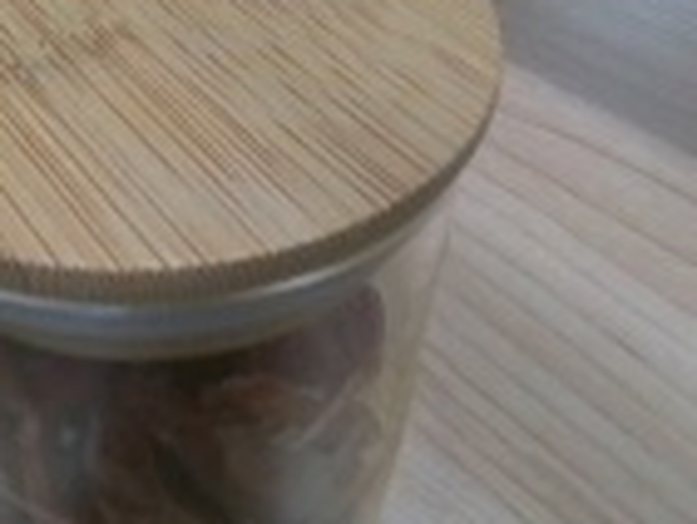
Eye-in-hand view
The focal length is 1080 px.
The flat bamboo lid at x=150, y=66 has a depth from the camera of 0.107 meters.
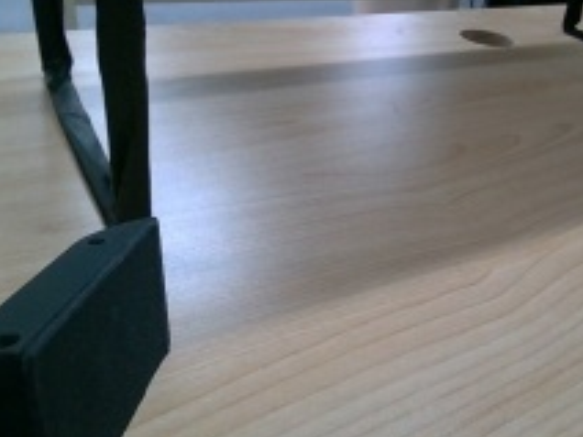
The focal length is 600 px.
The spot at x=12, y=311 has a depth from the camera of 0.075 meters.
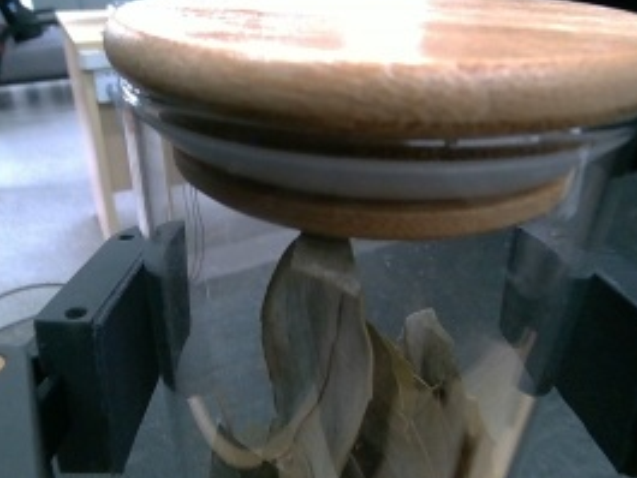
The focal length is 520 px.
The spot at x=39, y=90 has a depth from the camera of 3.479 meters.
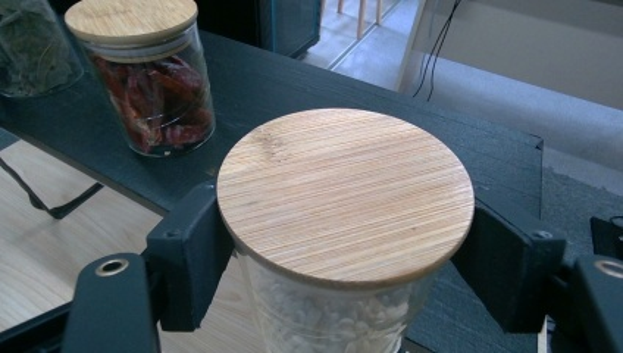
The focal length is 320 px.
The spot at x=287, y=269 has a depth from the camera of 0.064 meters.
